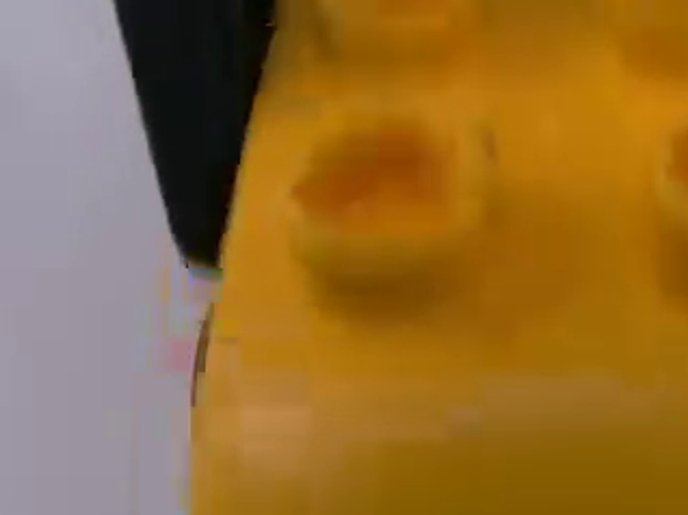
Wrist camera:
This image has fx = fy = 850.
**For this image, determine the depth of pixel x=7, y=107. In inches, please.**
about 6.4 in

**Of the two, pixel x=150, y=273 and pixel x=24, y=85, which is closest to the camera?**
pixel x=150, y=273

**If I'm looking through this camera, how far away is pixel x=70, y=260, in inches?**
about 5.5 in

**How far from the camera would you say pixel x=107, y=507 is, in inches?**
about 4.4 in

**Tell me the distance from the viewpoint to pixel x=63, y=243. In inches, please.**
about 5.6 in

